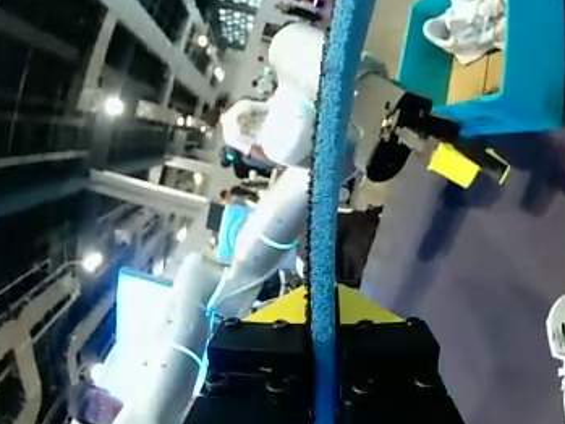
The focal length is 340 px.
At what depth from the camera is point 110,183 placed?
656.7 centimetres

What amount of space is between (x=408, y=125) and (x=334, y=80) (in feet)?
0.820

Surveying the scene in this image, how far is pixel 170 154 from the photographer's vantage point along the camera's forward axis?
7.675 m

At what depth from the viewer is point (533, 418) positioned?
1.019 ft

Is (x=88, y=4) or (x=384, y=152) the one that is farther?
(x=88, y=4)

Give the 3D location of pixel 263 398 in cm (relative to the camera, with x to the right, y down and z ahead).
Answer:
(-0.6, 4.4, 7.2)

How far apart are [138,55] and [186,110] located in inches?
70.00

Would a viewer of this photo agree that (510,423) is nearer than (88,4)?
Yes

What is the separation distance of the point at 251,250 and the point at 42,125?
19.518 ft

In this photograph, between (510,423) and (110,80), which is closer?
(510,423)

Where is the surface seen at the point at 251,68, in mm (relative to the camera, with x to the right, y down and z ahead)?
(-748, -3171, 7139)

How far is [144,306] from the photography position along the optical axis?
6.599 feet

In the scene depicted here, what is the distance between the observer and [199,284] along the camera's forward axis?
0.673 m

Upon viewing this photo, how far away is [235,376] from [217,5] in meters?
8.637

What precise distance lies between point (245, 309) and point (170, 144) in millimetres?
7594

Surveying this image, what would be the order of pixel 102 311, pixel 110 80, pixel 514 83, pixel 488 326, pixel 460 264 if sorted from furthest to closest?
1. pixel 102 311
2. pixel 110 80
3. pixel 460 264
4. pixel 488 326
5. pixel 514 83

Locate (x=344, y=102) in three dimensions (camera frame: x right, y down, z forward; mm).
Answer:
(13, -23, 68)

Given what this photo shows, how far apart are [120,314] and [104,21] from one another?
19.021 ft

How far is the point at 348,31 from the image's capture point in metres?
0.061

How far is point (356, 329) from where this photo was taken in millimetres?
86

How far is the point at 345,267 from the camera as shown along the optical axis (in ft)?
5.595

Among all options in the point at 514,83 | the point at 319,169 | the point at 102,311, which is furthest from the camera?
the point at 102,311

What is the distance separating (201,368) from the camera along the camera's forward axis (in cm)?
56.5
